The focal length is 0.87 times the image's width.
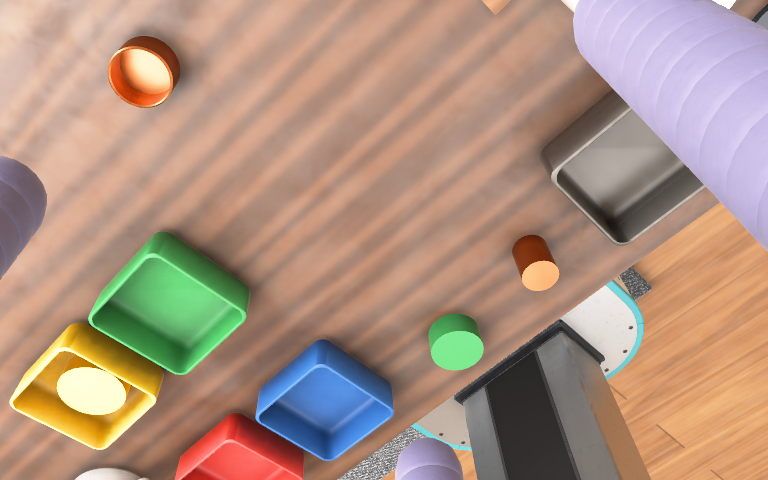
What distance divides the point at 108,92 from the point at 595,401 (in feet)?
2.96

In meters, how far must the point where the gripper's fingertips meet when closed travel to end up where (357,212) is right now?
0.37

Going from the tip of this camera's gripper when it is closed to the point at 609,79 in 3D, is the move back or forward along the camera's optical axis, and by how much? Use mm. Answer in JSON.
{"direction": "back", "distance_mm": 42}

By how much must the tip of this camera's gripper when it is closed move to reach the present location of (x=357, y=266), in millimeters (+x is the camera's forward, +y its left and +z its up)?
(393, 14, -20)

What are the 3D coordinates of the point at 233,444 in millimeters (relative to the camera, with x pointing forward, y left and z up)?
(636, 143, -194)

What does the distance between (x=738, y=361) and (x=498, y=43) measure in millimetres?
1520

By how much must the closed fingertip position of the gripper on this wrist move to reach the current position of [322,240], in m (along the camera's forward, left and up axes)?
(0.378, 0.041, 0.000)

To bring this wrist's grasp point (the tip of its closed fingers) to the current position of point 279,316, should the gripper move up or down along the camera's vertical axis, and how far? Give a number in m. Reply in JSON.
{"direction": "down", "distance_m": 0.063}

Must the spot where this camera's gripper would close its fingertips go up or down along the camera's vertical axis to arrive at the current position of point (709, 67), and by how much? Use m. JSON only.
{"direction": "up", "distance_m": 0.019}

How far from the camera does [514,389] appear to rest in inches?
47.62

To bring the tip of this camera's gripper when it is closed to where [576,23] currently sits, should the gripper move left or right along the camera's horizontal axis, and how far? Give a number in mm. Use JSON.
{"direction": "right", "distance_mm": 38}

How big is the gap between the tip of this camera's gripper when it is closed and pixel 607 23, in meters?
0.07

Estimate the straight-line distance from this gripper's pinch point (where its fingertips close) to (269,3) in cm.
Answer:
32.4

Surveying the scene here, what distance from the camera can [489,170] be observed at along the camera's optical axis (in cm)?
49.3

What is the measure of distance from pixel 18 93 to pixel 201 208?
5.54 inches

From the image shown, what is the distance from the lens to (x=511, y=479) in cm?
109.0

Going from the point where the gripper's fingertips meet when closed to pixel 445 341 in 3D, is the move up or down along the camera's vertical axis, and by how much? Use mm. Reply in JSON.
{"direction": "down", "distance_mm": 83}

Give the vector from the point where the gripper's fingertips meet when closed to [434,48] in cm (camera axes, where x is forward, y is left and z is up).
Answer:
(30.1, -4.0, 12.7)

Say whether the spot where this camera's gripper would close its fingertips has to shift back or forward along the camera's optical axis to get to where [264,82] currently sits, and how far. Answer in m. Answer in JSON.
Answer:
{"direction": "forward", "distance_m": 0.308}

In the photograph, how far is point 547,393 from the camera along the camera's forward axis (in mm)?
1144
